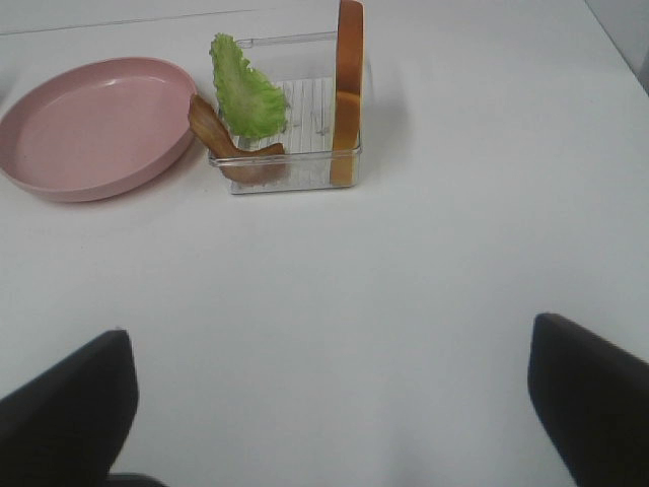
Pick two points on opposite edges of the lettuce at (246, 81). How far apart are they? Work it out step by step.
Actual size: about 10.0 cm
Endpoints: (238, 46), (260, 137)
Apparent size = sqrt((260 - 238)^2 + (137 - 46)^2) = 94 px
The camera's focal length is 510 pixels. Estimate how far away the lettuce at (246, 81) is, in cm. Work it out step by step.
Distance from the camera = focal length * actual size / apparent size = 510 * 10.0 / 94 = 54.3 cm
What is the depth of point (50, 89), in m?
0.56
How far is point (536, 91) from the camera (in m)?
0.51
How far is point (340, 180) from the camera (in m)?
0.45
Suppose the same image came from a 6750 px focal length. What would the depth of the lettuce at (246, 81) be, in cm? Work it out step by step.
Distance from the camera = focal length * actual size / apparent size = 6750 * 10.0 / 94 = 718.1 cm
